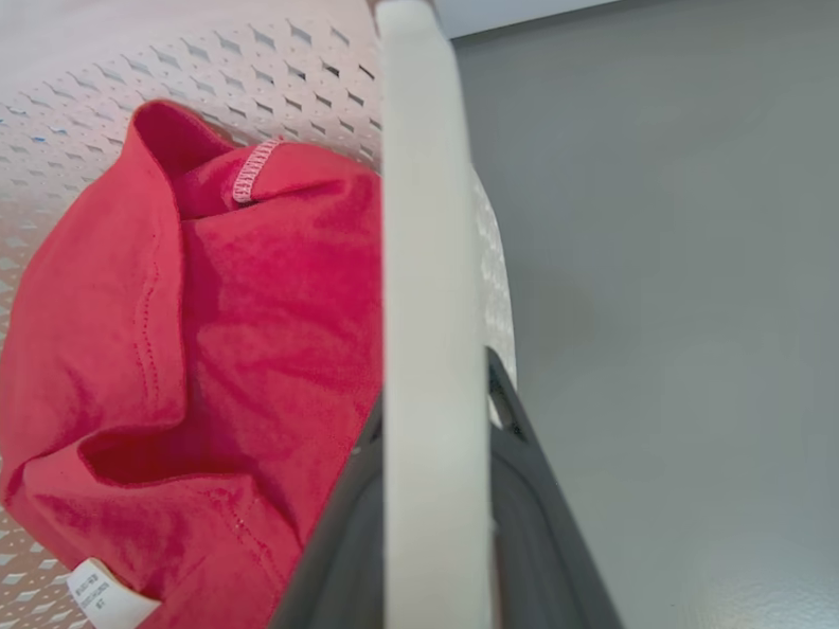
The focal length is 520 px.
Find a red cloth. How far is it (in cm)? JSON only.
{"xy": [190, 359], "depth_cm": 16.4}
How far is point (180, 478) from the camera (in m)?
0.15
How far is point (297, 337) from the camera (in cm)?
16.0
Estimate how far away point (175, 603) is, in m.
0.16
